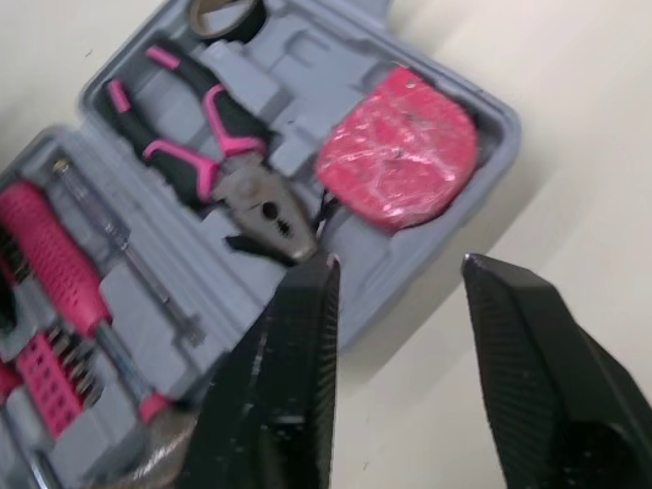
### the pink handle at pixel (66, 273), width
22 mm.

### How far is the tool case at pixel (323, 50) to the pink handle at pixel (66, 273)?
153 mm.

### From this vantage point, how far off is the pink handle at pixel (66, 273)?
213 mm.

